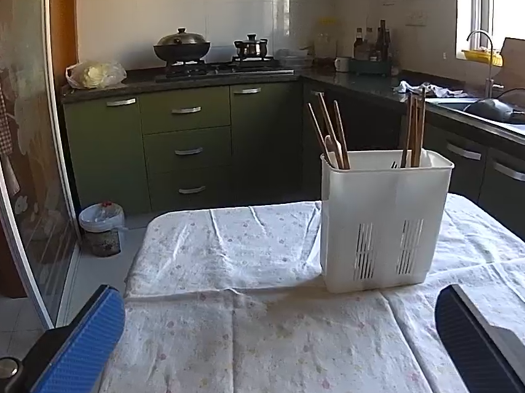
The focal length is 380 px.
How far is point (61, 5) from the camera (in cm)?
164.2
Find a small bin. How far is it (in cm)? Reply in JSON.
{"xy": [382, 213], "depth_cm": 39.1}
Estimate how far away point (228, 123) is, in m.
1.946
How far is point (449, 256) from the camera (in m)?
0.490
